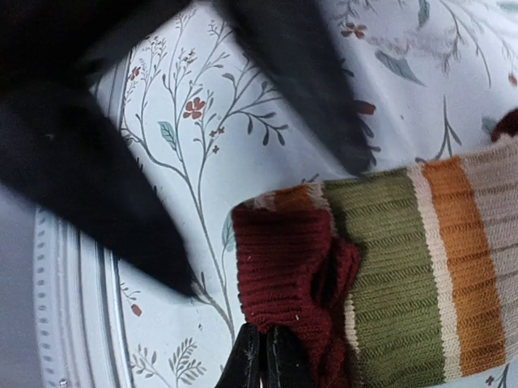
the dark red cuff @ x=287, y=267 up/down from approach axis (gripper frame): up: 0.029 meters
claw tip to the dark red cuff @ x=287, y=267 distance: 0.030 meters
